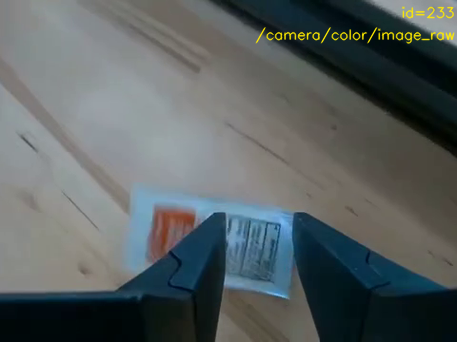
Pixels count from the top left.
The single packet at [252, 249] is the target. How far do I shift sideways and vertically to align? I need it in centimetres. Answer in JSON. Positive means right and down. {"right_cm": -0.4, "down_cm": 1.2}
